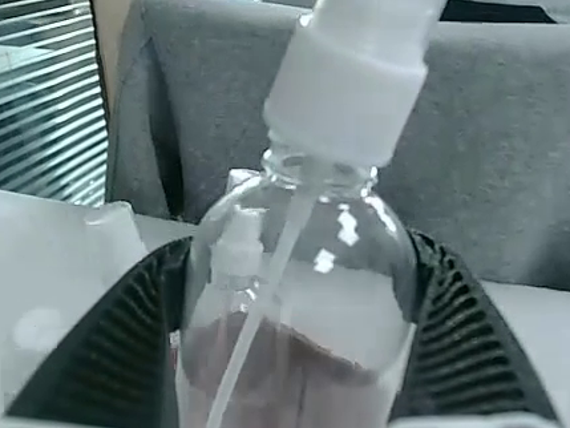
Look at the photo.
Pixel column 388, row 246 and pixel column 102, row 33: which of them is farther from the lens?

Pixel column 102, row 33 is further.

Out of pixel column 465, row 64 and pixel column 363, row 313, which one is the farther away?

Pixel column 465, row 64 sits farther back.

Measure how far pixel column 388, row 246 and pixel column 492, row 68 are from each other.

30.5 cm

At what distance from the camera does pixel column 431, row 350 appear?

Estimated at 9.9 cm.

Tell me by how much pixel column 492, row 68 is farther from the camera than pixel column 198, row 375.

The gap is 26.0 cm.

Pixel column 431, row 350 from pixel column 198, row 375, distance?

About 4.8 cm, straight-line.

